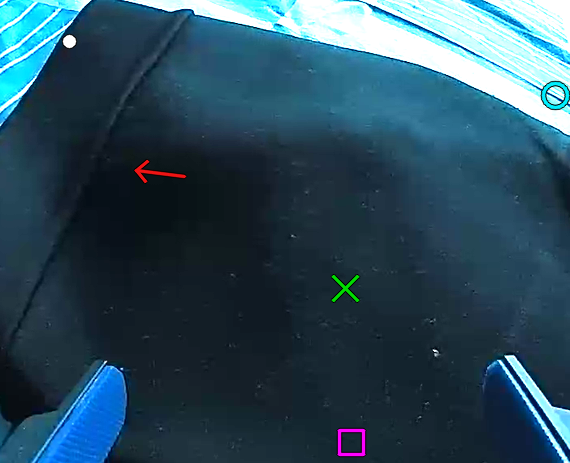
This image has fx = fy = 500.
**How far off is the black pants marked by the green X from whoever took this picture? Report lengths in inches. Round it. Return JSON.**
{"value_in": 5}

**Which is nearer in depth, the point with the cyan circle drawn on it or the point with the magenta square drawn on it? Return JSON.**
{"value": "point with the magenta square drawn on it"}

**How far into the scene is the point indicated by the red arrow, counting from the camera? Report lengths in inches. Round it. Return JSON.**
{"value_in": 6}

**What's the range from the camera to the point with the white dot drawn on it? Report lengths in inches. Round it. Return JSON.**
{"value_in": 7}

